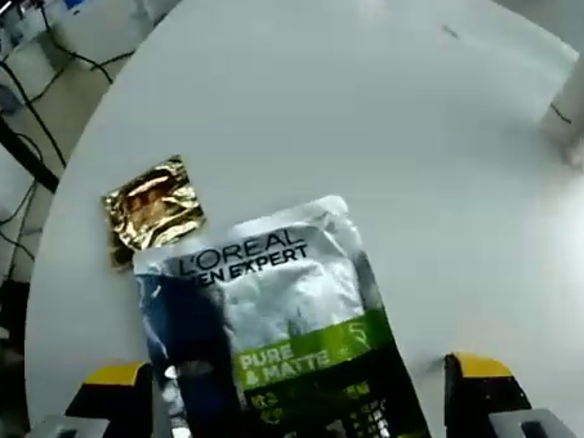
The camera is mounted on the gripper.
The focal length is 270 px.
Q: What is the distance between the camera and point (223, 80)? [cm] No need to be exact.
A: The camera is 21cm from point (223, 80).
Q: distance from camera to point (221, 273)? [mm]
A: Somewhere near 129mm.
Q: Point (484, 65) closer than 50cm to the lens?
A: Yes
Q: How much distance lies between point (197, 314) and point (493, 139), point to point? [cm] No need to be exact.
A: Close to 24cm.
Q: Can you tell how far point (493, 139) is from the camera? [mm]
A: 171mm, roughly.
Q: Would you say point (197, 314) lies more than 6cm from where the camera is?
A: Yes
